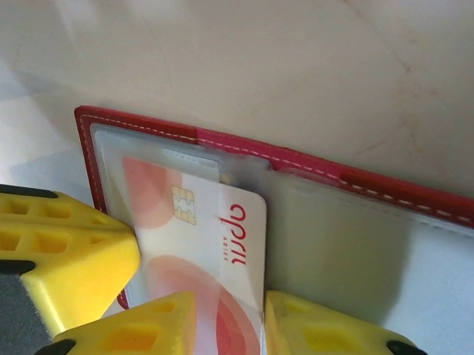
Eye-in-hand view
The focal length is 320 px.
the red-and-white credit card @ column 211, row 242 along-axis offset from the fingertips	0.9 cm
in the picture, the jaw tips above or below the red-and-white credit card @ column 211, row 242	below
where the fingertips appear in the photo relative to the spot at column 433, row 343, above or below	above
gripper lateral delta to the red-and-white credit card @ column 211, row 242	0.6 cm left
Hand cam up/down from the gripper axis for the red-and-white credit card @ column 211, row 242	up
